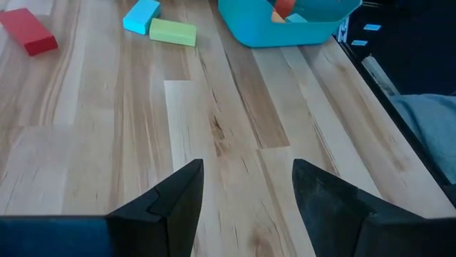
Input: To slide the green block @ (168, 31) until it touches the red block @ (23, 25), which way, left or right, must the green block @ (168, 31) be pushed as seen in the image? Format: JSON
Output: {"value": "left"}
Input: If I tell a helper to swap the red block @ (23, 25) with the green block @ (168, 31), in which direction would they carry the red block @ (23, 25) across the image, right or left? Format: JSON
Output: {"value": "right"}
